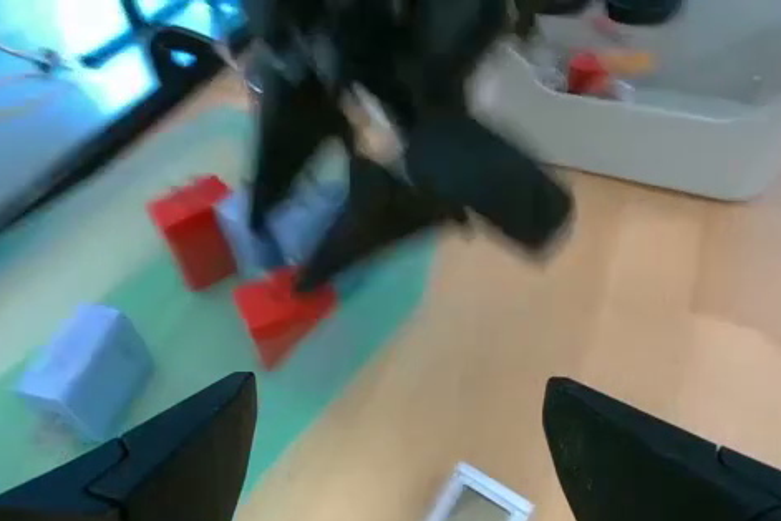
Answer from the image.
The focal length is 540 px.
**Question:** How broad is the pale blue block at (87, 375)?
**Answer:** Probably around 0.051m.

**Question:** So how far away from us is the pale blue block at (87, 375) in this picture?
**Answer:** Maybe 0.253m.

